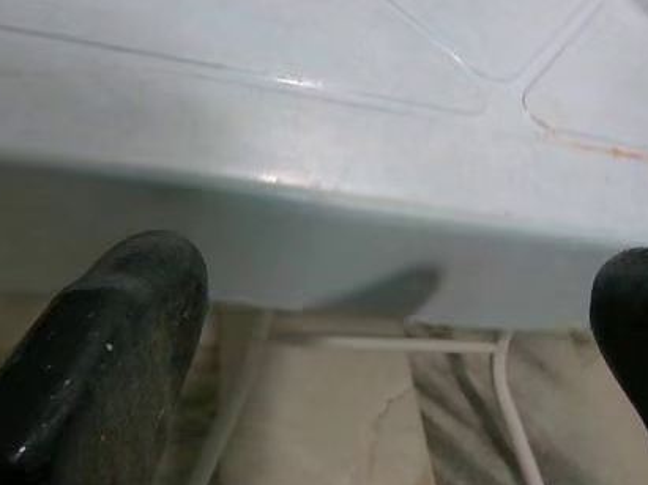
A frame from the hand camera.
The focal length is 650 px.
[request] Work out how far the surface at [87, 425] is from the camera's viewpoint. No need to be exact.
[reply] 63 millimetres.
[request] Does the camera see the surface at [409, 435] from a shorter distance than the surface at [120, 405]? Reply YES or NO.
[reply] NO.
[request] Which has the larger depth value, the surface at [598, 104] or the surface at [243, 65]?
[reply] The surface at [598, 104].
[request] The surface at [435, 38] vs the surface at [90, 323]: is the first one farther from the camera? Reply YES or NO.
[reply] YES.
[request] Let me check the distance from the surface at [90, 323] to the surface at [598, 104]. No need to be exact.
[reply] 154 millimetres.
